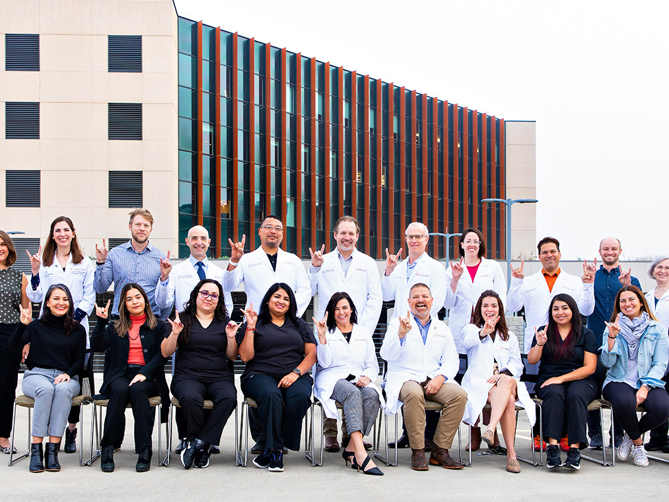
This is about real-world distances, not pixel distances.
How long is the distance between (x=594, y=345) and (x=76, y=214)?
27.2 metres

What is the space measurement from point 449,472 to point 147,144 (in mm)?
26752

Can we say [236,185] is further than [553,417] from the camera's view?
Yes

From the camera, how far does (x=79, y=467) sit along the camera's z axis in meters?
6.01

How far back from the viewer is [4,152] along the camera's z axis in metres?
30.1

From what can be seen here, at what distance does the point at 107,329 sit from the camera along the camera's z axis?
634 centimetres

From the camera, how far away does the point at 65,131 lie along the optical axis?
30150mm

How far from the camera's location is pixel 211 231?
112 feet

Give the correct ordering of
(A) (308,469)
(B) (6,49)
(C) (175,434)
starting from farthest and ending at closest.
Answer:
(B) (6,49)
(C) (175,434)
(A) (308,469)

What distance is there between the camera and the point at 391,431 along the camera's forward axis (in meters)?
7.80

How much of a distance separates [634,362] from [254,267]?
3.48 m

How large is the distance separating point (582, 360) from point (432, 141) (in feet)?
129

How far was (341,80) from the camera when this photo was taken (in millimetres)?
39601

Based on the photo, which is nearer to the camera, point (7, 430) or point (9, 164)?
point (7, 430)

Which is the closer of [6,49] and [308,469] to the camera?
[308,469]

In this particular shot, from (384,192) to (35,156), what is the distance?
19084mm

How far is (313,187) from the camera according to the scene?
125ft

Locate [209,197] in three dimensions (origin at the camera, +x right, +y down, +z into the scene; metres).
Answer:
(-5.64, -2.42, 33.83)

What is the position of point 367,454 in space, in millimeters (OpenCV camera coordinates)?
(261, 1608, 5936)

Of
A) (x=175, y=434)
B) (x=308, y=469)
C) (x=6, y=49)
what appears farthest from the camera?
(x=6, y=49)

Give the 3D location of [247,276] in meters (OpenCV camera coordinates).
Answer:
(-0.82, 0.24, 7.05)

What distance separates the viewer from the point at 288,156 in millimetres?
37295

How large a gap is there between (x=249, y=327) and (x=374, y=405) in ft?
3.93
